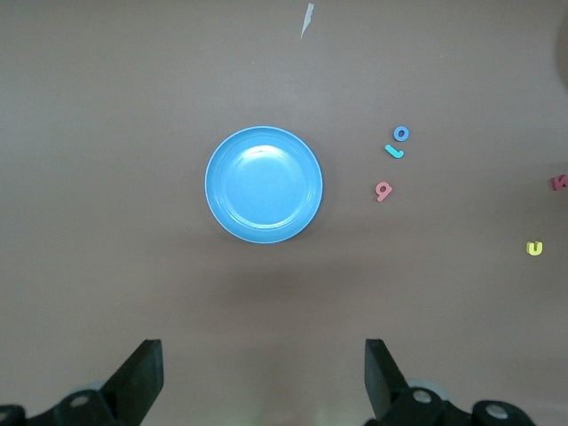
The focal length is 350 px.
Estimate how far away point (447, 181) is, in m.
0.60
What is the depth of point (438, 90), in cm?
57.2
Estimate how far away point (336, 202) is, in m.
0.61
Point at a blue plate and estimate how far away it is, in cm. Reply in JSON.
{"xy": [263, 175], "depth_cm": 59.5}
